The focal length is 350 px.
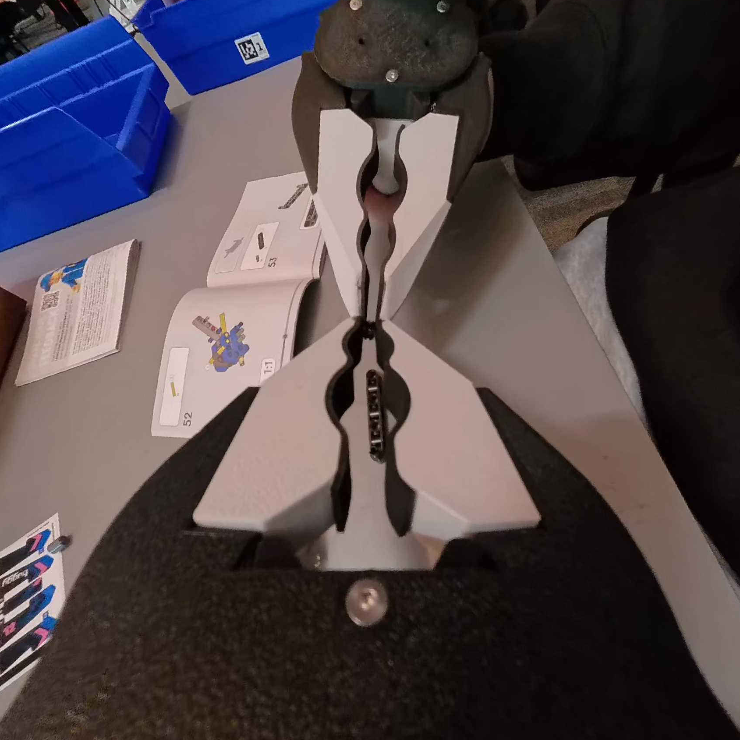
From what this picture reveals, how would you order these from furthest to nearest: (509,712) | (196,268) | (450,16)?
(196,268) → (450,16) → (509,712)

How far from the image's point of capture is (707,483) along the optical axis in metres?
0.173

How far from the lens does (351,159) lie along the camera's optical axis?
157 millimetres

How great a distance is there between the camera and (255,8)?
45.6cm

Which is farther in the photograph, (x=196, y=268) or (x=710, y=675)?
(x=196, y=268)

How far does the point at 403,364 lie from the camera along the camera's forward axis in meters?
0.106

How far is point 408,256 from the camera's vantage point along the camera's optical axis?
151 millimetres

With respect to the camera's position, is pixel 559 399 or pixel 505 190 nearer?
pixel 559 399

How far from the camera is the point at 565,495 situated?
0.230 feet

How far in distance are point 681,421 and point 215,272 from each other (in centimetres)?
33.5

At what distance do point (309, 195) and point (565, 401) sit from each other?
27.3cm

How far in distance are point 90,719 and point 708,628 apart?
19.6cm

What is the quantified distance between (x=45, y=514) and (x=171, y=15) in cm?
61.8

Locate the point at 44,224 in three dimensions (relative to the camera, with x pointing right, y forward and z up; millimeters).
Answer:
(-377, 405, 170)

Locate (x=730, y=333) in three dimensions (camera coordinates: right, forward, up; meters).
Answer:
(0.189, 0.184, 0.020)

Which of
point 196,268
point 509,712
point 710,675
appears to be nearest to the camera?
point 509,712

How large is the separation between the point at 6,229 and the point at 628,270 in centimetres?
62.4

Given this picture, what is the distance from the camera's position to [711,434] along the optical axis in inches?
6.89

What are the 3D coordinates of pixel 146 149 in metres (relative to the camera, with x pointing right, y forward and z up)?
(-0.247, 0.383, 0.245)

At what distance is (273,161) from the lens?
0.360 meters

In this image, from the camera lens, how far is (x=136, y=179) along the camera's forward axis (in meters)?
0.376

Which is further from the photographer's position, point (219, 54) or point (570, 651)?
point (219, 54)

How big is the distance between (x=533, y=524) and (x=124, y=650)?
0.064 meters
